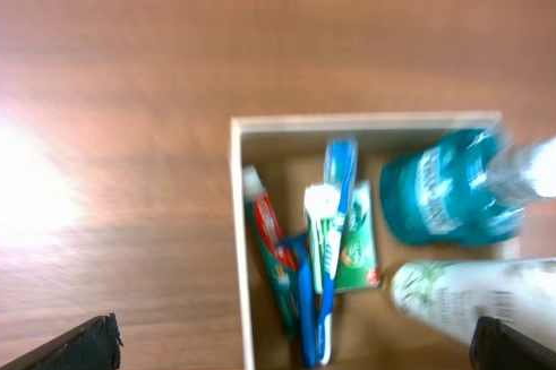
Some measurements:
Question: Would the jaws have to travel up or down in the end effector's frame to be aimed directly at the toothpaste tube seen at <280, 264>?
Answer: For pointing at the toothpaste tube seen at <280, 264>, the required vertical shift in gripper coordinates is down.

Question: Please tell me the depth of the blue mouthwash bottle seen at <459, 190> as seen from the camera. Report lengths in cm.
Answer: It's roughly 23.4 cm from the lens.

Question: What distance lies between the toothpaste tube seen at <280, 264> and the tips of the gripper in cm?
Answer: The toothpaste tube seen at <280, 264> is 21.4 cm away.

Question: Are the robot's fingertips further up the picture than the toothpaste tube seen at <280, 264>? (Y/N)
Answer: N.

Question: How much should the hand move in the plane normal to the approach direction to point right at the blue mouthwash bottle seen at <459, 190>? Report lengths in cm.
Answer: Aligning the claw with the blue mouthwash bottle seen at <459, 190> in the tool frame takes 10.4 cm to the right and 2.3 cm down.

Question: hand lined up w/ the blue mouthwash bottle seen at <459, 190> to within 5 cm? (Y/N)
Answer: N.

